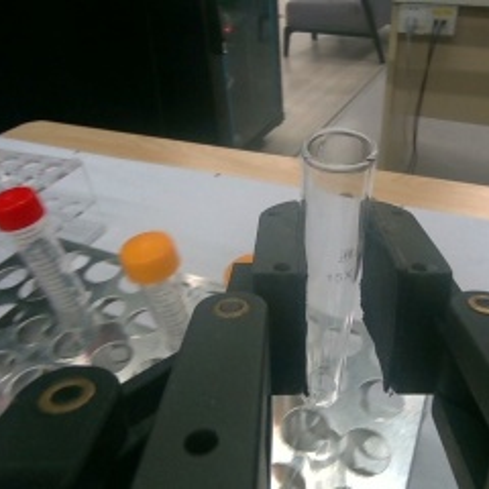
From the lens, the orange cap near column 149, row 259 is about 166 millimeters away.
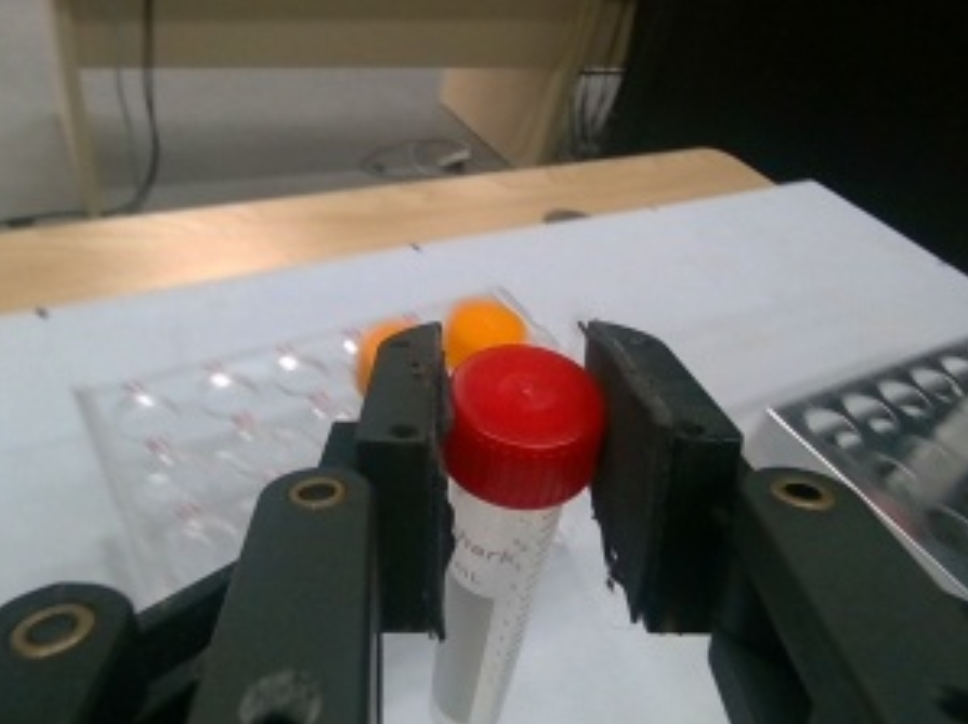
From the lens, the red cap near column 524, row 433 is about 90 millimeters away.
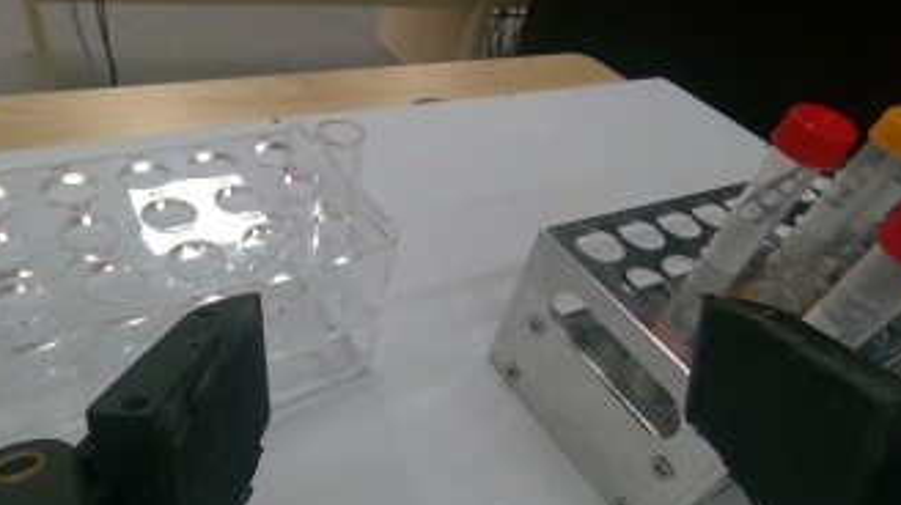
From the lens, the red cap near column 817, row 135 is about 180 millimeters away.
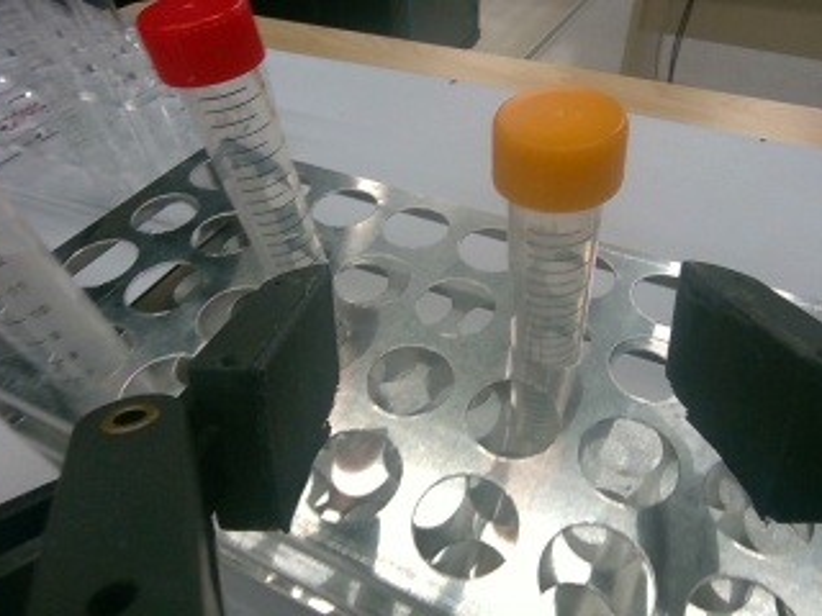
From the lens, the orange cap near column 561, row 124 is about 83 millimeters away.
